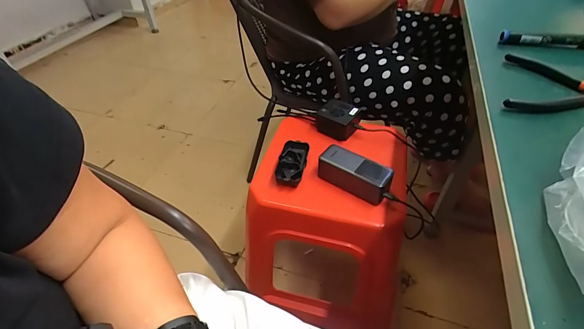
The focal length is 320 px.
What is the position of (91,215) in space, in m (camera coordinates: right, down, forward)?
(-0.165, 0.042, 0.261)

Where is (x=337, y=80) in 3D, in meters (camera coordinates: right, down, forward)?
(0.130, -0.241, 0.911)

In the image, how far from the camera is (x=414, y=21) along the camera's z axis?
114.5 cm

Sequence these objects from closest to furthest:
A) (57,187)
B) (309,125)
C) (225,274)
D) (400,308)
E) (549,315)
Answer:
(549,315), (57,187), (225,274), (309,125), (400,308)

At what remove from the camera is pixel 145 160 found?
1445 millimetres

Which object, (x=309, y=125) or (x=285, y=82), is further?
(x=285, y=82)

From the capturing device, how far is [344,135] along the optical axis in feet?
2.34

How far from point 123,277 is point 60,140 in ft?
0.39

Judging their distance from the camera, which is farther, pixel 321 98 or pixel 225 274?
pixel 321 98

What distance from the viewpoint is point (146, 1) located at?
2029mm

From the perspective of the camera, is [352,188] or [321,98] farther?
[321,98]

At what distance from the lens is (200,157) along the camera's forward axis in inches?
59.19

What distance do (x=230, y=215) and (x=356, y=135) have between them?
695mm

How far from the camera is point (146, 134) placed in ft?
5.20

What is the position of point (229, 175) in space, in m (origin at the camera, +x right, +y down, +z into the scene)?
(-0.282, 0.048, 1.436)

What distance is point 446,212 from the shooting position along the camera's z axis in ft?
3.30

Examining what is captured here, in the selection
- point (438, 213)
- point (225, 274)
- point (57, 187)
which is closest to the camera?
point (57, 187)

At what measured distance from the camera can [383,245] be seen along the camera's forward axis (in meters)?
0.58

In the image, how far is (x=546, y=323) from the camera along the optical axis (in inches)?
6.68

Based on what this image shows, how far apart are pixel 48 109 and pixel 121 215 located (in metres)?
0.12

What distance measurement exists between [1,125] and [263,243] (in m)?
0.53

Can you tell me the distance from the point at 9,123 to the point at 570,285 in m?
0.34

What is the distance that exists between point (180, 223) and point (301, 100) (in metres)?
0.75
